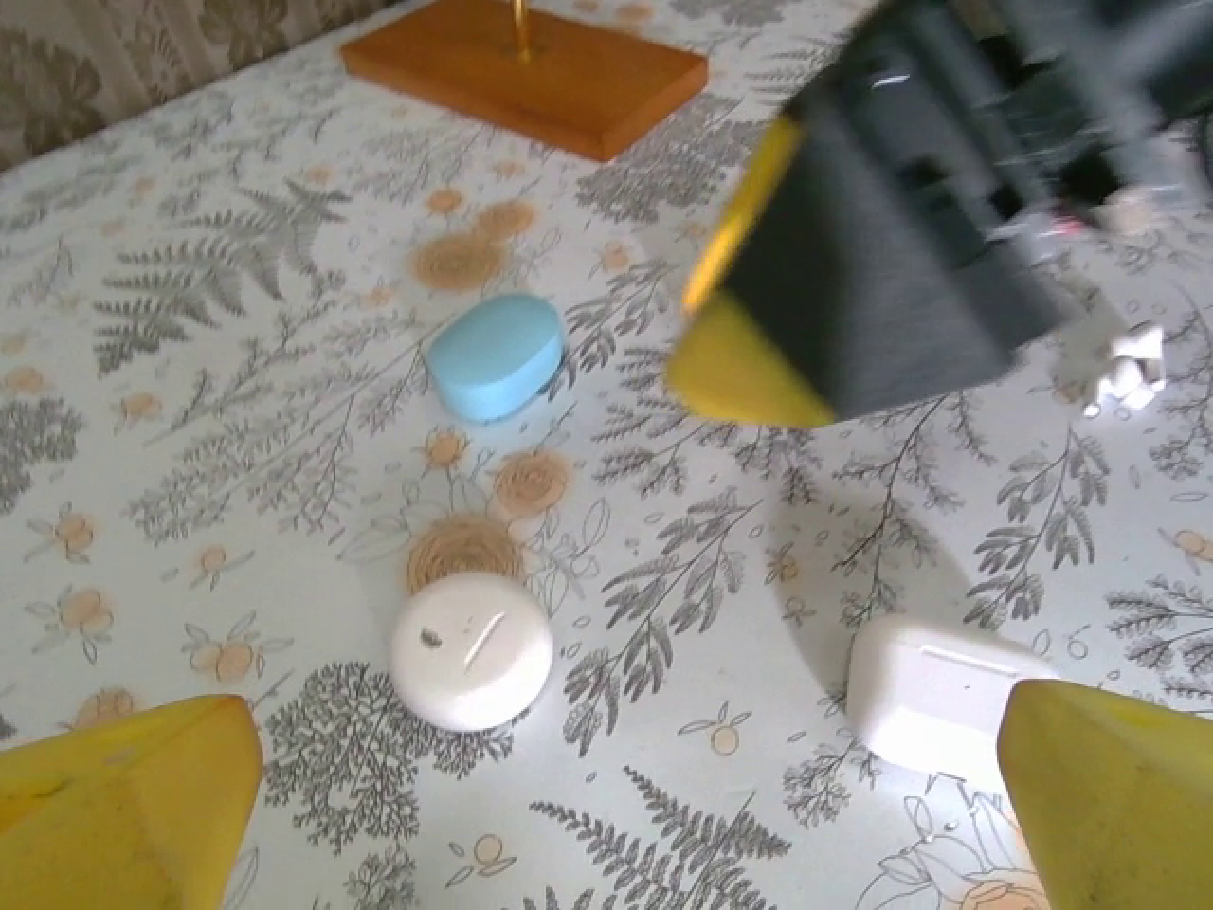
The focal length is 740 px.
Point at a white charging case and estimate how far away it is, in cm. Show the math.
Location: (929, 687)
Edges: (922, 770), (965, 631)
Apparent size = √((965 - 922)² + (770 - 631)²) = 145 px
True size ≈ 4.2 cm
Depth = focal length × true size / apparent size = 740 × 4.2 / 145 = 21.4 cm
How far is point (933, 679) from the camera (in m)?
0.207
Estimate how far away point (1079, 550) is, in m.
0.259
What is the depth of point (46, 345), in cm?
32.9
